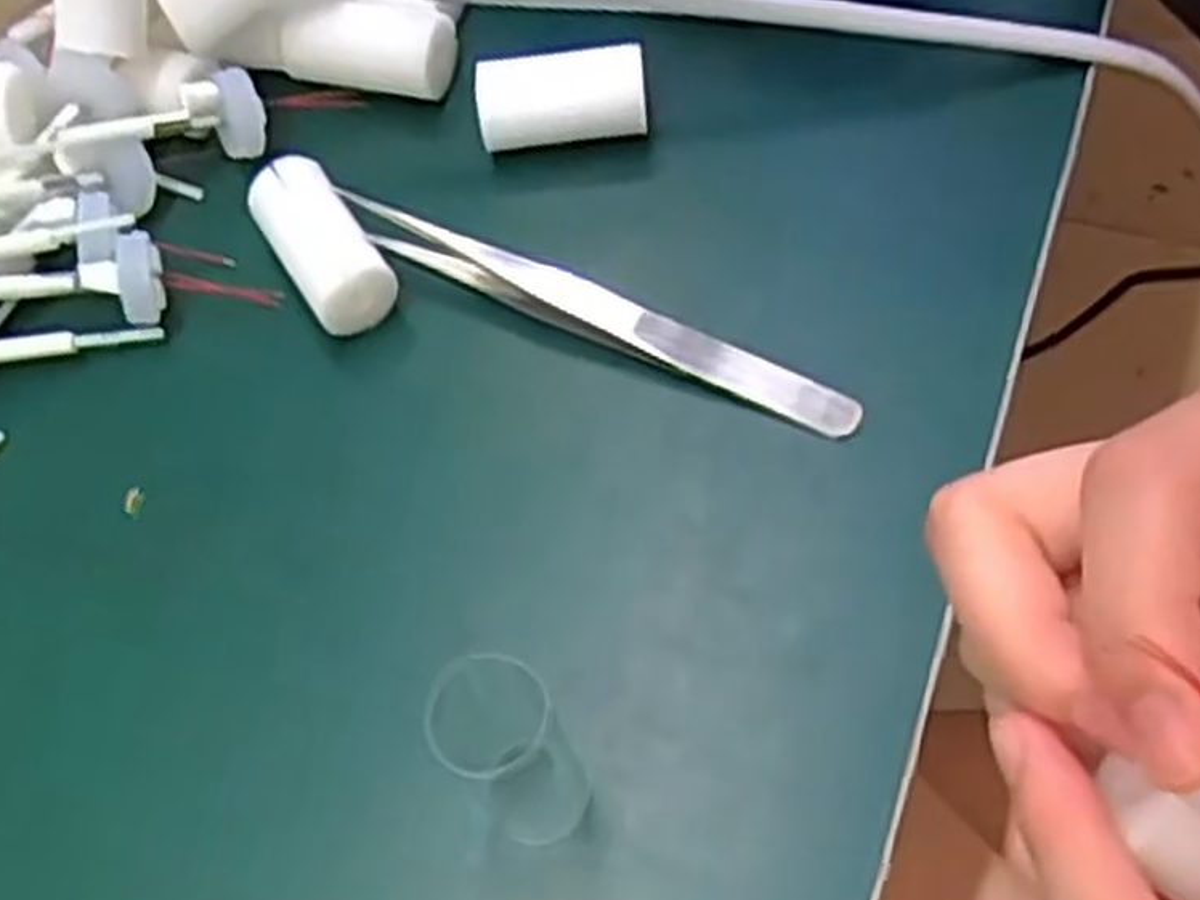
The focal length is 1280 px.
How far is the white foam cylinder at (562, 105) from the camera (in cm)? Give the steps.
Edges: (475, 109), (647, 90)
Actual size across the view ≈ 4.2 cm
Size in the image = √((647 − 475)² + (109 − 90)²) = 173 px
Distance from the camera = focal length × actual size ÷ size in the image = 1280 × 4.2 ÷ 173 = 31.1 cm
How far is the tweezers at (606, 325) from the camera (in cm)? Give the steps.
Edges: (343, 198), (862, 422)
Actual size across the view ≈ 12.7 cm
Size in the image = √((862 − 343)² + (422 − 198)²) = 565 px
Distance from the camera = focal length × actual size ÷ size in the image = 1280 × 12.7 ÷ 565 = 28.8 cm
